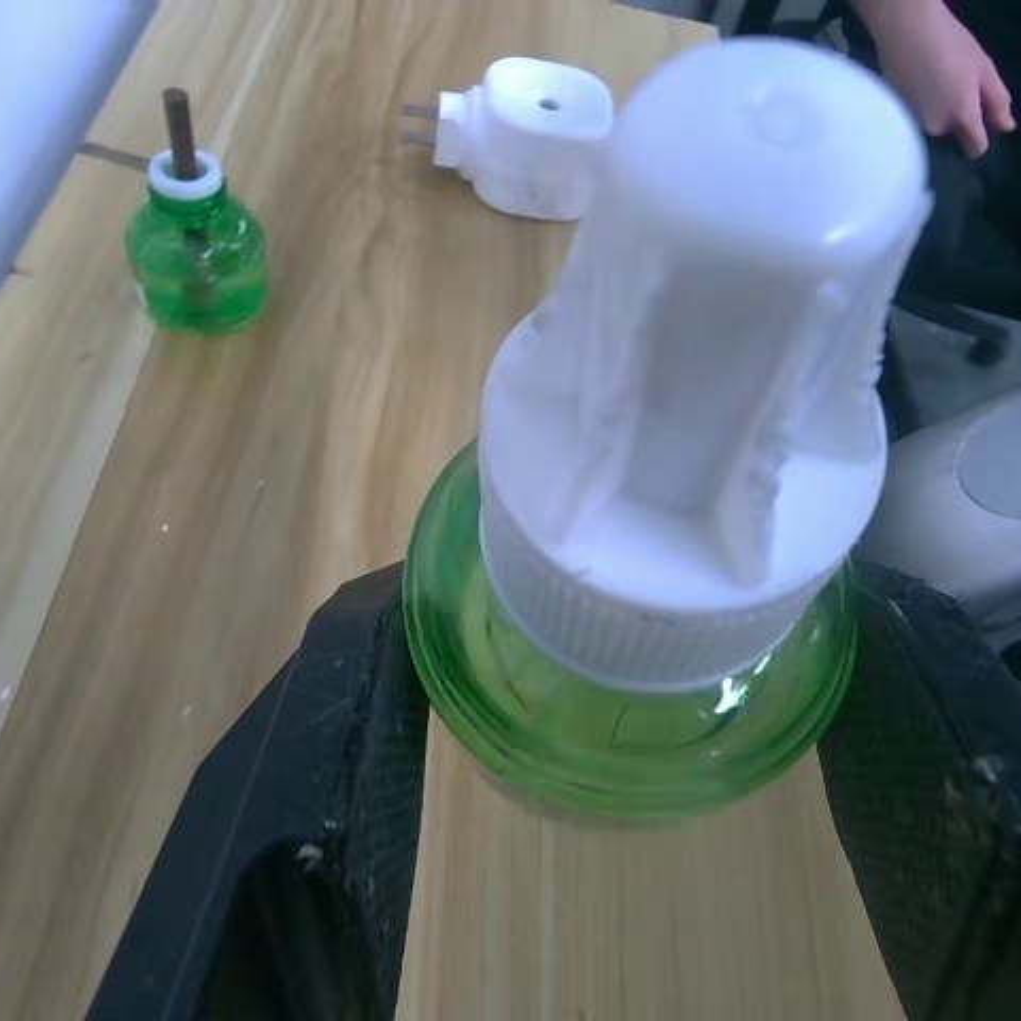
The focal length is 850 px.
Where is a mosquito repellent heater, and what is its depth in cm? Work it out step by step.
Pixel: (524, 132)
Edges: (487, 202), (523, 58)
Size in pixels = √((523 - 487)² + (202 - 58)²) = 148 px
Real size ≈ 5.1 cm
Depth = focal length × real size / size in pixels = 850 × 5.1 / 148 = 29.3 cm
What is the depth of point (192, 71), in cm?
34.0
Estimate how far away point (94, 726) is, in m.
0.210
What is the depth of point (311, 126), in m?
0.336
